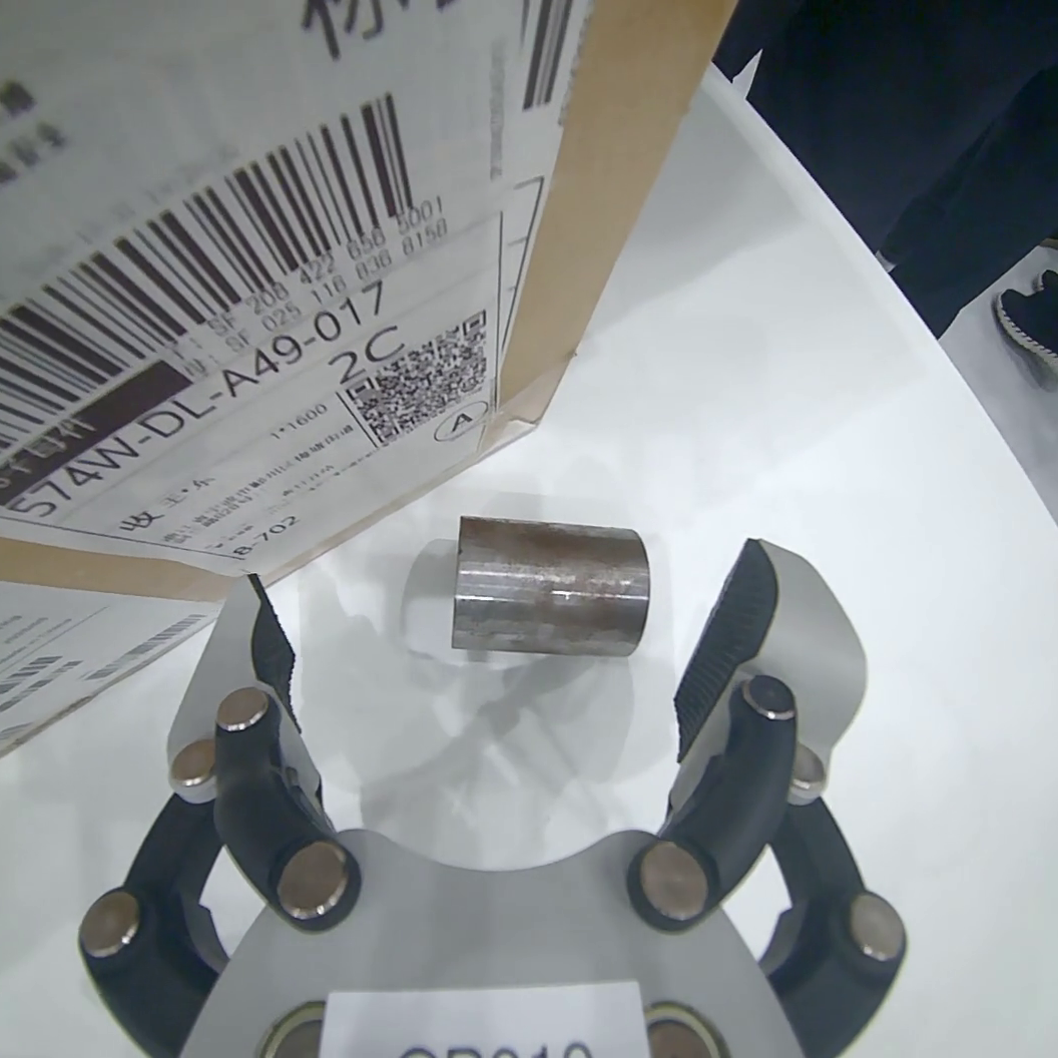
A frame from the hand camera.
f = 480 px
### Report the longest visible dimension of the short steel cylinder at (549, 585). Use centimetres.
about 5.1 cm

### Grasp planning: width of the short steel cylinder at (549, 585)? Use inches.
about 1.4 in

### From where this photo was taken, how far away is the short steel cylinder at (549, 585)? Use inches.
about 4.9 in

